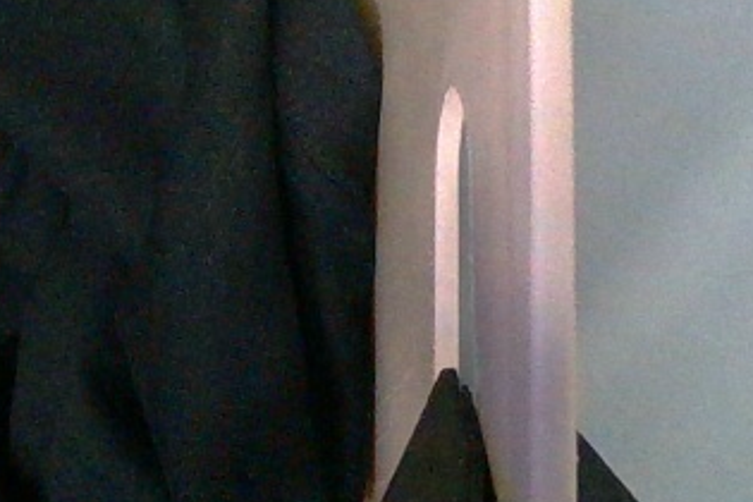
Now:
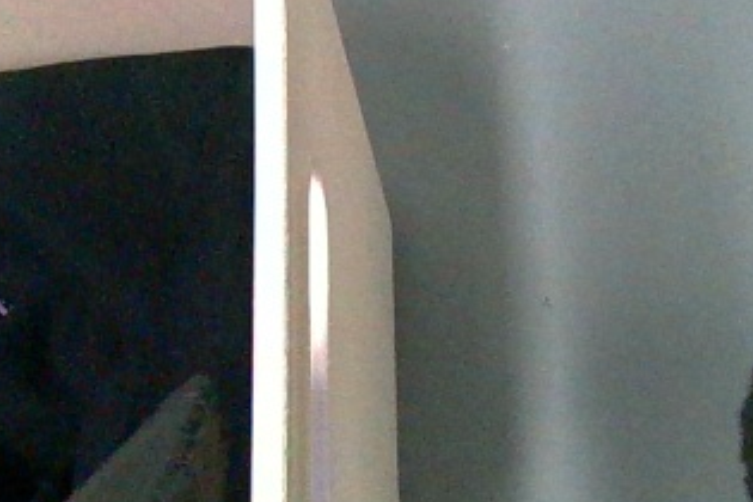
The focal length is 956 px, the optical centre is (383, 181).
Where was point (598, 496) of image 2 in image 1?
out of view
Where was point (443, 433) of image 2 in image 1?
out of view
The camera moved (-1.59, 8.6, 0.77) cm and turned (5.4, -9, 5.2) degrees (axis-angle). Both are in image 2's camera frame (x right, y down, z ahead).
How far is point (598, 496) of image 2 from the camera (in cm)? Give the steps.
Match in image 1: out of view, so can't triangulate
Depth ≈ 30.3 cm
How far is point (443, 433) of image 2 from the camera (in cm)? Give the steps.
Match in image 1: out of view, so can't triangulate
Depth ≈ 31.4 cm
